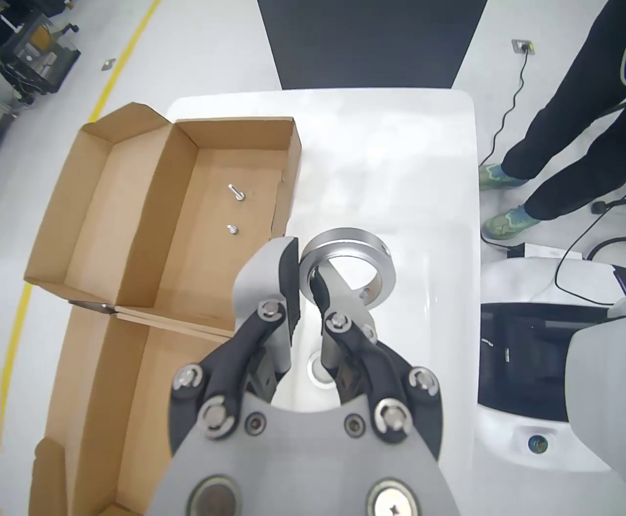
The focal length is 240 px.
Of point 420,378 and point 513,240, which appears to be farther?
point 513,240

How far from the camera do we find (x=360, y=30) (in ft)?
2.571

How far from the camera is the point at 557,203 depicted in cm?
74.9

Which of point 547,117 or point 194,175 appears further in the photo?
point 547,117

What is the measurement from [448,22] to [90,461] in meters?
1.399

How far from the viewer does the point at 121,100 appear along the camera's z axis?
1.616m

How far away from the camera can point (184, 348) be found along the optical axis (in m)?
0.360

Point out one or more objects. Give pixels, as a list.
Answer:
- silver metal ring (347, 264)

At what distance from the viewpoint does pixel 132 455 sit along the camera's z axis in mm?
337

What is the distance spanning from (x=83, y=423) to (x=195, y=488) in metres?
0.422

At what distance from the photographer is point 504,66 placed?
3.881 ft

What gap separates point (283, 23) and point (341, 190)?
2.881 feet

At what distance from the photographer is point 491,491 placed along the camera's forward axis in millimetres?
748

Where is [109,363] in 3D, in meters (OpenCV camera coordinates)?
(-0.288, 0.150, 0.327)

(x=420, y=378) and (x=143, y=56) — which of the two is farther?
(x=143, y=56)

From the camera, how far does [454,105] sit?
37.7 cm

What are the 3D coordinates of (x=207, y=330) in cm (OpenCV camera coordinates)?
(-12.3, 8.7, 29.2)

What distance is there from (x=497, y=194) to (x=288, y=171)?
1139mm
